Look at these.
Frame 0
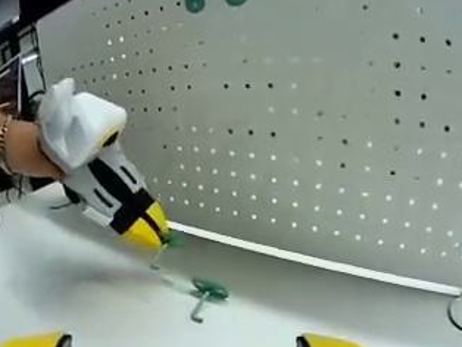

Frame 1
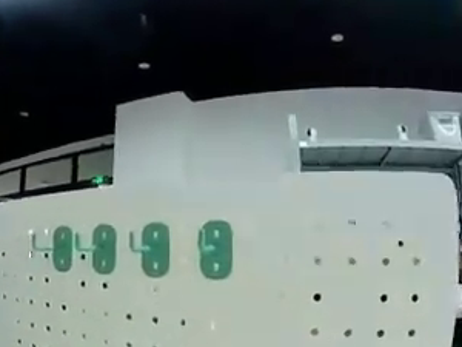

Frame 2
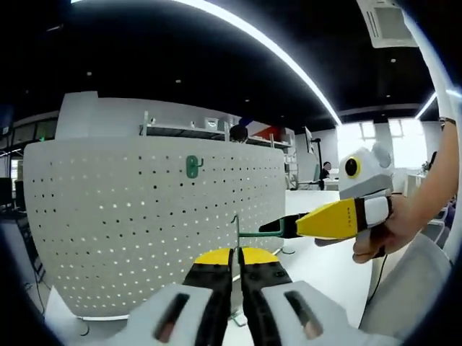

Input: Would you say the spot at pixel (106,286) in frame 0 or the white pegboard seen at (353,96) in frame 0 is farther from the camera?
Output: the spot at pixel (106,286) in frame 0
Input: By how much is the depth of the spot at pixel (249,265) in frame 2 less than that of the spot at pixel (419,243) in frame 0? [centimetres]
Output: 20.3 cm
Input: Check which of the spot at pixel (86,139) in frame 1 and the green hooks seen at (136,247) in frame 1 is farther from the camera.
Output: the spot at pixel (86,139) in frame 1
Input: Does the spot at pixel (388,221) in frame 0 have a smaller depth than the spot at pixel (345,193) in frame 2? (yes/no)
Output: no
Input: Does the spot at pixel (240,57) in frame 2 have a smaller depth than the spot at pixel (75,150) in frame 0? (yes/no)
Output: no
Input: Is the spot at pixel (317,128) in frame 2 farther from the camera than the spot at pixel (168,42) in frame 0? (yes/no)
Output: yes
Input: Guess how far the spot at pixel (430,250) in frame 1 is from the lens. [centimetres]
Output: 20.9 cm
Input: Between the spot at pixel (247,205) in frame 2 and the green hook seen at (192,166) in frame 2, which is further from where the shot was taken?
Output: the spot at pixel (247,205) in frame 2
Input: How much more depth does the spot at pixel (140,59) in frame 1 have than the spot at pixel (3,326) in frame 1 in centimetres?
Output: 237.2 cm
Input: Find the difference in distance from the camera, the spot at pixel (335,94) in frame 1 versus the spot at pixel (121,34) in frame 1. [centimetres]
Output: 54.7 cm
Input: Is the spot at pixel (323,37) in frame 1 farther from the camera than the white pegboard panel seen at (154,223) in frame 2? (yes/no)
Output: yes
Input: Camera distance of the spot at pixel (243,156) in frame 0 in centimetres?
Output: 35.9 cm
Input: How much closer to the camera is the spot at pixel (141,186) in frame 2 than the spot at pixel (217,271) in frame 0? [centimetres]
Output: 13.3 cm
